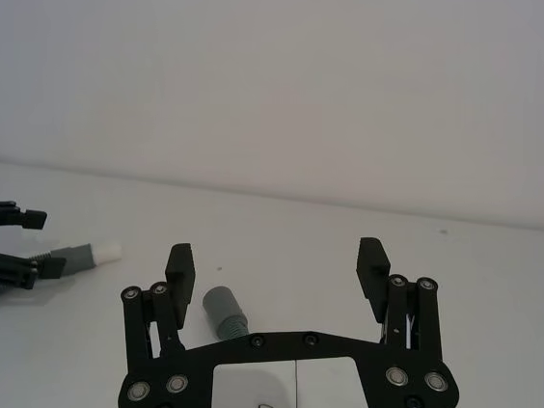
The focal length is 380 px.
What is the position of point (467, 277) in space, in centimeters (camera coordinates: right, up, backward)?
(20.4, -7.7, -39.8)

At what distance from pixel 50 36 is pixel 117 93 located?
3.69 inches

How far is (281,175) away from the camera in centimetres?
49.1

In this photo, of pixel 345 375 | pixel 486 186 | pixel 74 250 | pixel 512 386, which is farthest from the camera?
pixel 486 186

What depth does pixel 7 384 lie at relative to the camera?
0.27m

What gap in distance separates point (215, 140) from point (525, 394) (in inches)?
15.62

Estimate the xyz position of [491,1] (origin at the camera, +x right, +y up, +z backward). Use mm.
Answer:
(204, 189, -359)

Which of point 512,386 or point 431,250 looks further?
point 431,250

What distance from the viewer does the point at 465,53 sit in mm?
385

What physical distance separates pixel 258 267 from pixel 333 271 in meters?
0.07

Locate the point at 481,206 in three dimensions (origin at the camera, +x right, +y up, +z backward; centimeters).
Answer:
(25.9, -0.4, -47.2)

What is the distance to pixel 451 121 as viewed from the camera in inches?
16.63

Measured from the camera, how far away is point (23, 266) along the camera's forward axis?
0.32 m

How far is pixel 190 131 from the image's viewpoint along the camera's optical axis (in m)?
0.48

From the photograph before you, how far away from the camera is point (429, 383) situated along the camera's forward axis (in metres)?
0.11

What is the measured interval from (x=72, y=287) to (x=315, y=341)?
30.9 cm

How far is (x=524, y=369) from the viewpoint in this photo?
30.8 cm

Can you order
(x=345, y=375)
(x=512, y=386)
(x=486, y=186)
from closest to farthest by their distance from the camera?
(x=345, y=375), (x=512, y=386), (x=486, y=186)

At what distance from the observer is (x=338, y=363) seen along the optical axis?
111 mm

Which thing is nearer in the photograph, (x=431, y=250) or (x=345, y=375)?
(x=345, y=375)

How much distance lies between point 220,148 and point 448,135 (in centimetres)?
26.9

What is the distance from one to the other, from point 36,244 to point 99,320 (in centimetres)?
14.0
